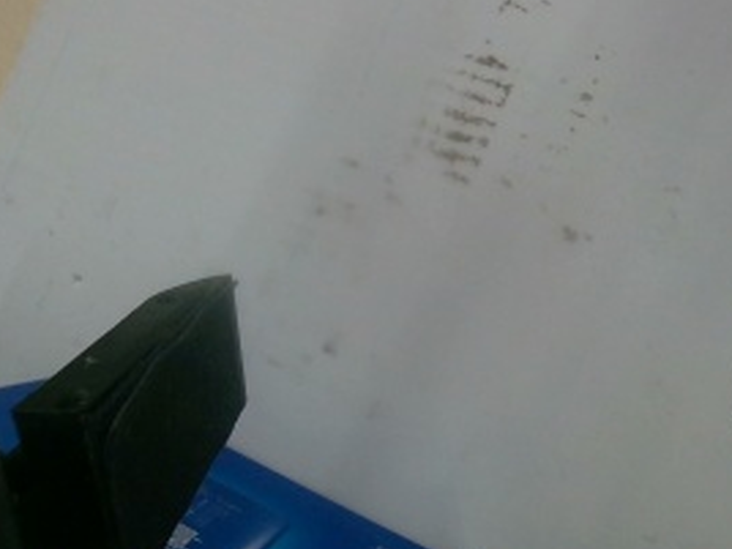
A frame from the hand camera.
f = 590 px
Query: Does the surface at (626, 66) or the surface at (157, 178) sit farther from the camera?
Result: The surface at (157, 178).
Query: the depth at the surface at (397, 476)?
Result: 32.2 centimeters.
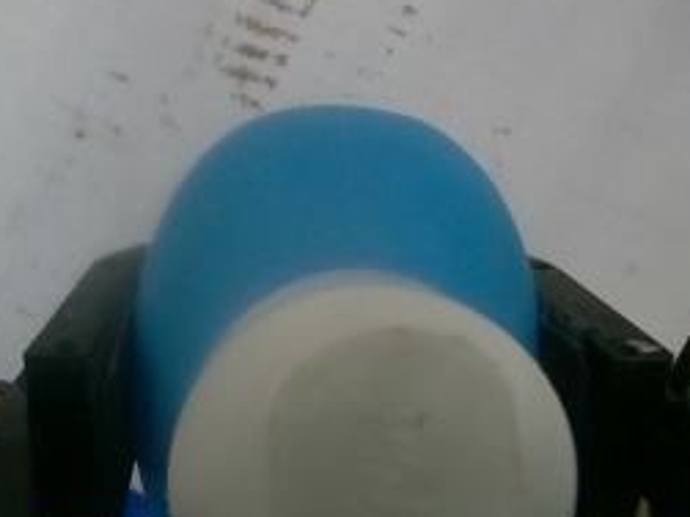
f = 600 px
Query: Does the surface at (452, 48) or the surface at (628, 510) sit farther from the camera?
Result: The surface at (452, 48).
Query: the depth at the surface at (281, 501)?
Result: 6.4 centimeters.
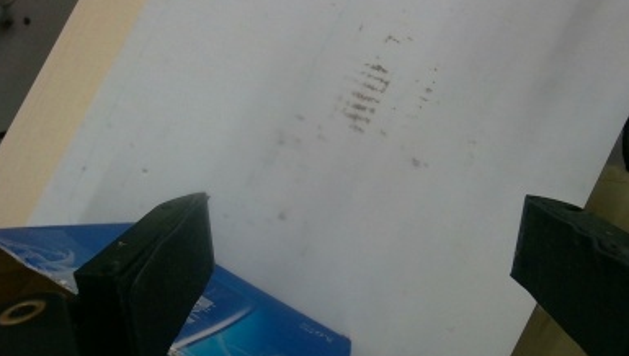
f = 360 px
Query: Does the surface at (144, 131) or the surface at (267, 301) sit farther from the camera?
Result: The surface at (144, 131).
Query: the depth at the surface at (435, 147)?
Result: 34.9 centimeters.
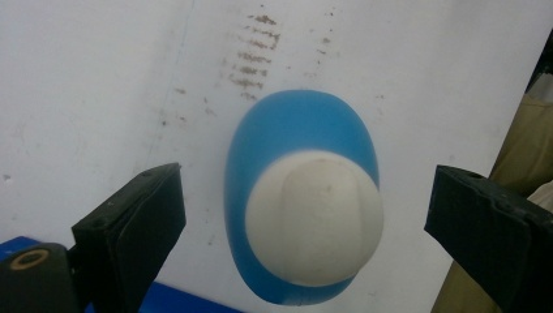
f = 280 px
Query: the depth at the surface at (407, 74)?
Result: 24.7 centimeters.
